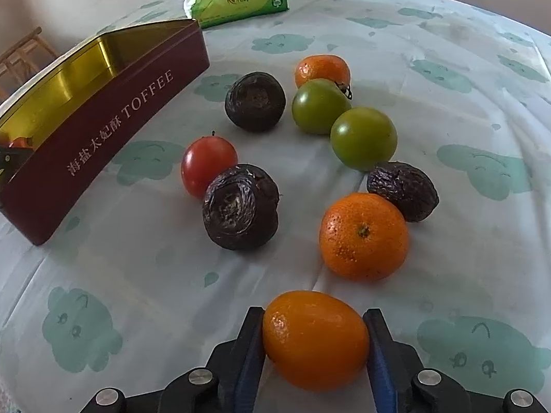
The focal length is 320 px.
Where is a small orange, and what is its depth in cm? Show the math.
Position in the image: (364, 234)
Opposite edges: (319, 236), (408, 236)
Size in pixels = 408 - 319 = 89 px
Physical size ~ 3.7 cm
Depth = focal length * physical size / size in pixels = 320 * 3.7 / 89 = 13.3 cm
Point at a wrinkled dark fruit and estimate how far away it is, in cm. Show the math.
Position in the image: (241, 199)
Opposite edges: (240, 164), (240, 249)
Size in pixels = 249 - 164 = 85 px
Physical size ~ 4.0 cm
Depth = focal length * physical size / size in pixels = 320 * 4.0 / 85 = 15.1 cm
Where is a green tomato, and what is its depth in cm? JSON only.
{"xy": [364, 136], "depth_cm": 15.6}
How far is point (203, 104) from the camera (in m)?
0.229
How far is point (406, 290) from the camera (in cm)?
13.8
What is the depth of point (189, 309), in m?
0.136
